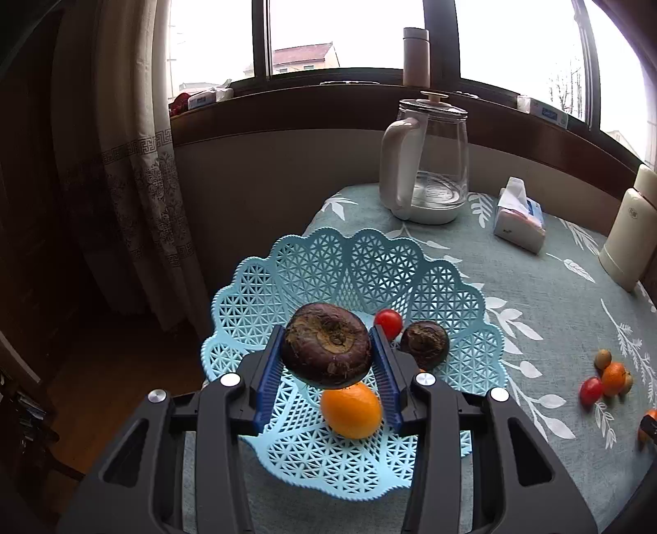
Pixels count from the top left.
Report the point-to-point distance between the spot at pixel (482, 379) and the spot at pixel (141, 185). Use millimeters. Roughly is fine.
962 mm
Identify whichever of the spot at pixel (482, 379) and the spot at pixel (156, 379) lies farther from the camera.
the spot at pixel (156, 379)
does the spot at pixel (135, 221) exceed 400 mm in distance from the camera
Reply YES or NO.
YES
